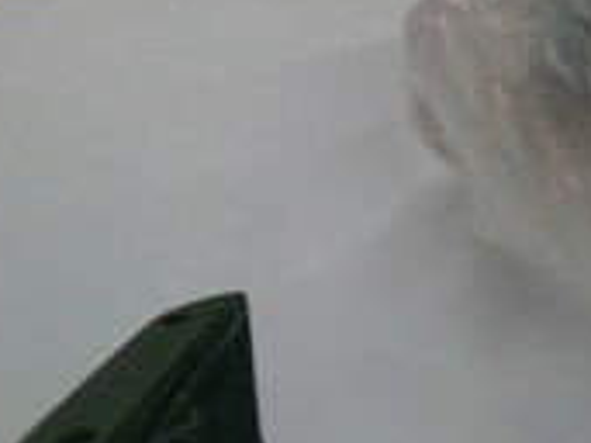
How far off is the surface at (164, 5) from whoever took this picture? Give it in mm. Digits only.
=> 424
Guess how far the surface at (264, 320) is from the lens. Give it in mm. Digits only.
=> 225
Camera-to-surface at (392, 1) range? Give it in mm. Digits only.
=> 437
